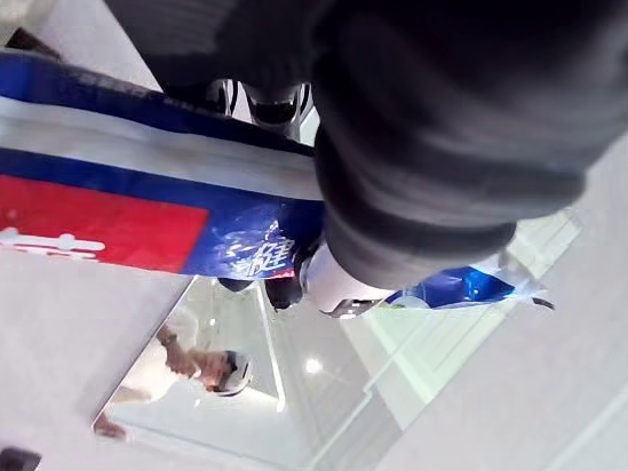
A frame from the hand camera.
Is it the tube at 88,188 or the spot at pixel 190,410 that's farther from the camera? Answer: spot at pixel 190,410
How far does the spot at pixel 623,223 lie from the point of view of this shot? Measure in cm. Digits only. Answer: 71.0
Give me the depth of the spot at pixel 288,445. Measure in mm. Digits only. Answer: 760
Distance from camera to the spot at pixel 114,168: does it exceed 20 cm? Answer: No.
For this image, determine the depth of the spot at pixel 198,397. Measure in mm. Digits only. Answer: 631
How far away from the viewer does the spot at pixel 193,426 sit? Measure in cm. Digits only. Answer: 65.4
